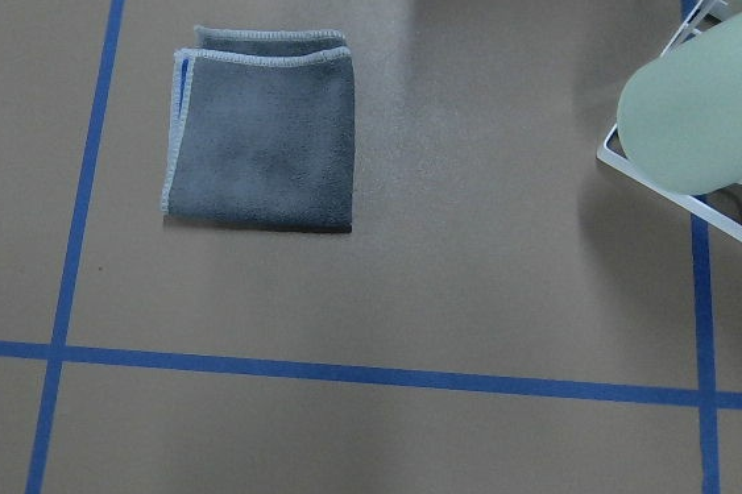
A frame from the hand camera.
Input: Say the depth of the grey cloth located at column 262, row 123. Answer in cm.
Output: 41
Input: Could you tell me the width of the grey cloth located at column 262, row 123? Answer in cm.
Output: 13
